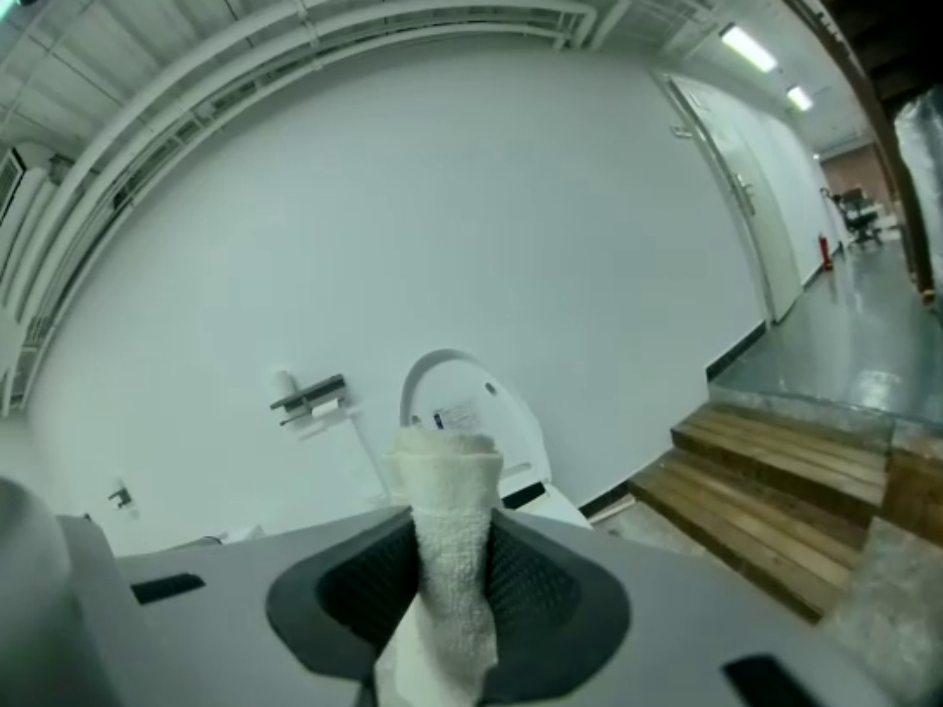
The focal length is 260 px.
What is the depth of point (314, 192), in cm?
86.9
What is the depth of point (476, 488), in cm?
9.5
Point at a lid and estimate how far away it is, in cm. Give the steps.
Location: (450, 392)
Endpoints: (409, 370), (548, 469)
Size in the image = √((548 - 409)² + (469 - 370)²) = 171 px
Real size ≈ 54.9 cm
Depth = focal length × real size / size in the image = 260 × 54.9 / 171 = 83.5 cm
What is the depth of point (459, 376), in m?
0.846
